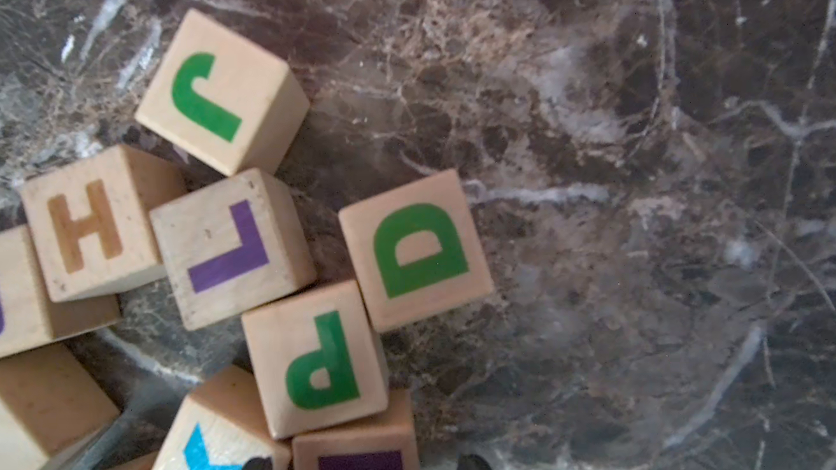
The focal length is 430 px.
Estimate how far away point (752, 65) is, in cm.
12.5
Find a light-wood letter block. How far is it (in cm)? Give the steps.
Location: (409, 230)
Endpoints: (356, 271), (475, 230)
Size in pixels = sqrt((475 - 356)**2 + (271 - 230)**2) = 126 px
Physical size ~ 2.9 cm
Distance = focal length * physical size / size in pixels = 430 * 2.9 / 126 = 9.9 cm
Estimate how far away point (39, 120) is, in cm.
14.1
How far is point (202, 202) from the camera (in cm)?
10.4
